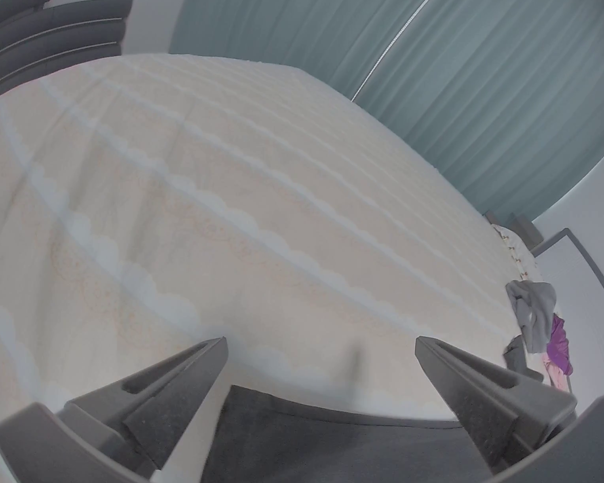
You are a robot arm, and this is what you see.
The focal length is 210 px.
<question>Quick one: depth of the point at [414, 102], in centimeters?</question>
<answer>98.5 centimeters</answer>
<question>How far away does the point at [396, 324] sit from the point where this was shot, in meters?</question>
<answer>0.161 meters</answer>
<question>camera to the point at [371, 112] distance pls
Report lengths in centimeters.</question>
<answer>111.3 centimeters</answer>
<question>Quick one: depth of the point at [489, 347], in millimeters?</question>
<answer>207 millimeters</answer>
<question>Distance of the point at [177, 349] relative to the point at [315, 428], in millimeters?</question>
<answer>82 millimeters</answer>
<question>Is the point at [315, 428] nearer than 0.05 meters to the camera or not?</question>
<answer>no</answer>
